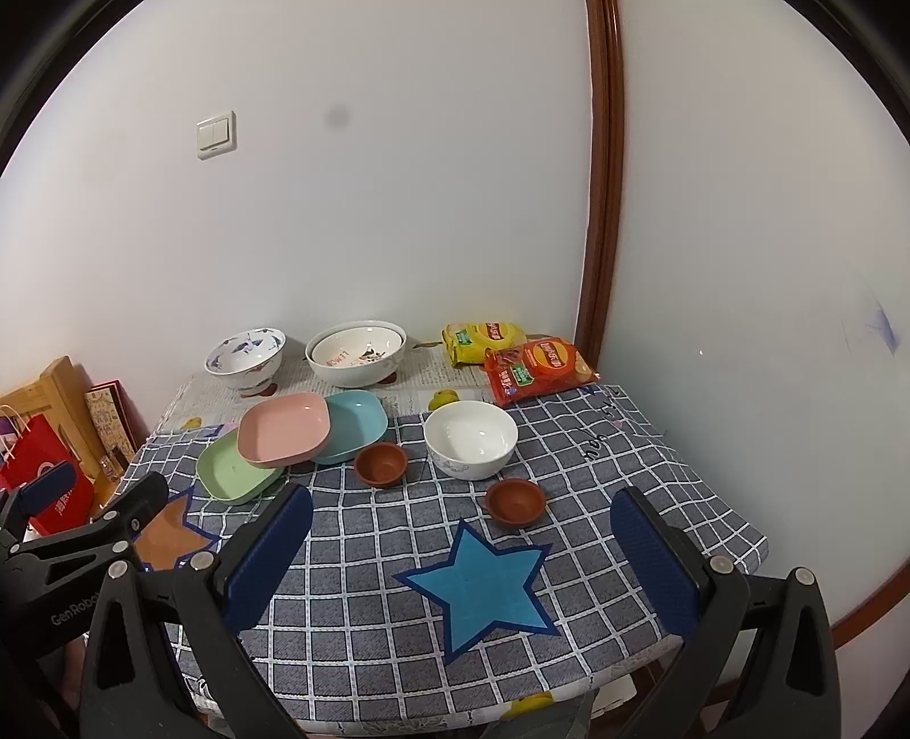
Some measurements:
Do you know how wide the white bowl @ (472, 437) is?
12.0 centimetres

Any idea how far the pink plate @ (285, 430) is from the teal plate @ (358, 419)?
12.1 centimetres

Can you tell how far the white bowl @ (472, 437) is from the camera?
49.9 centimetres

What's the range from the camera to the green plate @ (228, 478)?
43.4 centimetres

